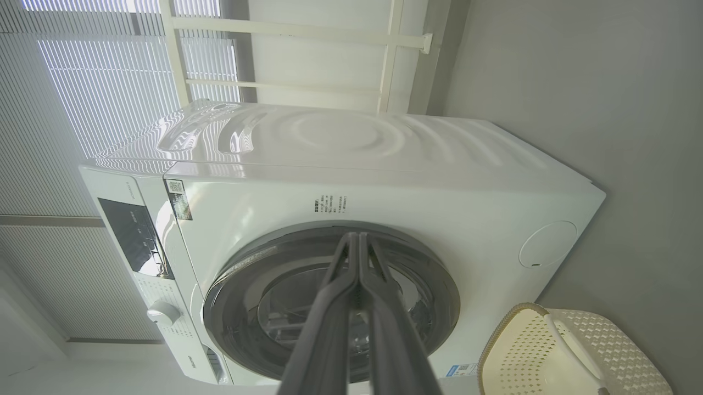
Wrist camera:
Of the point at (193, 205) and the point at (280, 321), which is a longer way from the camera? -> point at (280, 321)
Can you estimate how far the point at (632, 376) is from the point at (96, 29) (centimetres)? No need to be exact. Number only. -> 193
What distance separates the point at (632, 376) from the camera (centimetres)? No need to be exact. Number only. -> 34
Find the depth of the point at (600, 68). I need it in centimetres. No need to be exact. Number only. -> 46
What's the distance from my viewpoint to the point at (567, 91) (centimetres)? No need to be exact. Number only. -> 53
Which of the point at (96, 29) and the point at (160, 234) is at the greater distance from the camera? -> point at (96, 29)
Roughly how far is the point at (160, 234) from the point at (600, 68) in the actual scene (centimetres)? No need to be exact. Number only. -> 81
